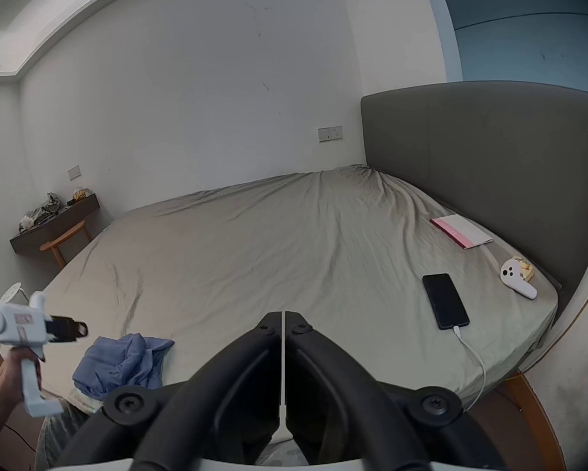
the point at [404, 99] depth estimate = 83.3 centimeters
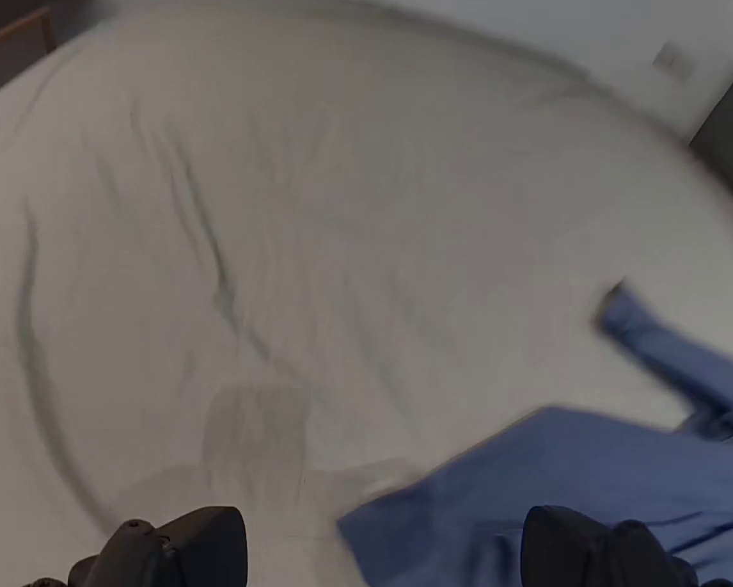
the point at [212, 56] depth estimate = 46.2 centimeters
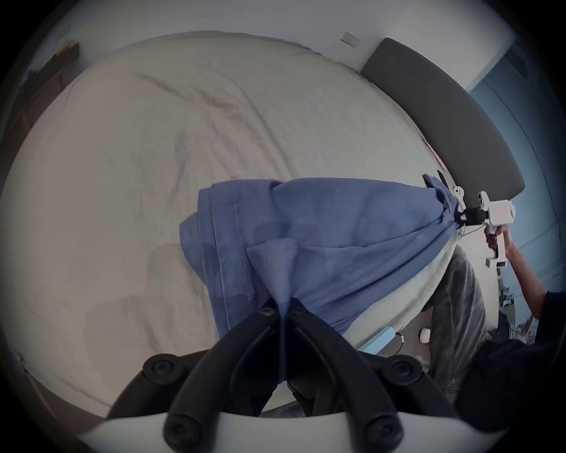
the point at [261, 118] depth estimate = 19.5 centimeters
